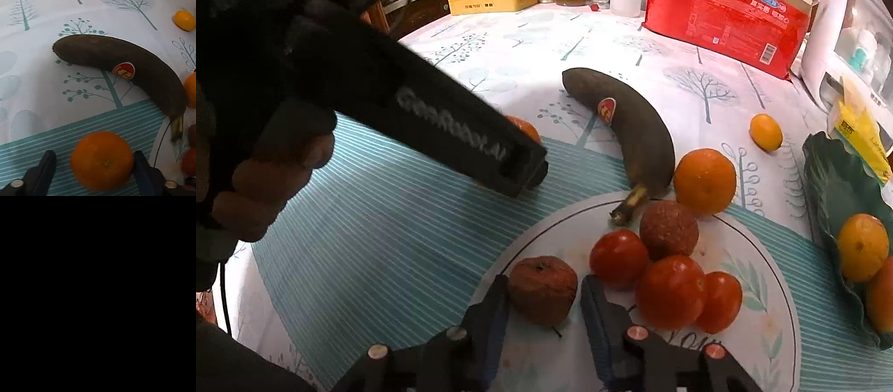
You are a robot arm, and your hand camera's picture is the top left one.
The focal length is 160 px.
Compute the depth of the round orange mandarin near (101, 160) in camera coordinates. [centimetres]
Around 9.6 centimetres.

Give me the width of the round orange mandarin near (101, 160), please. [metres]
Around 0.044 metres.

